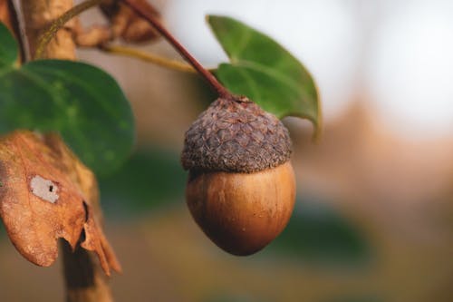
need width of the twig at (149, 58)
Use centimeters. 0.2 cm.
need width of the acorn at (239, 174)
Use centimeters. 1.7 cm.
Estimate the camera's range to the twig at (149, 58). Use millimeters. 176 mm.
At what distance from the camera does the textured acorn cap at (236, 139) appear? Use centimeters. 15.2 cm.
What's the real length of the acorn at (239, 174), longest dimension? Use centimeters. 2.6 cm.
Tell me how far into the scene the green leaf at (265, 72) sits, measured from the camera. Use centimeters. 16.9 cm.
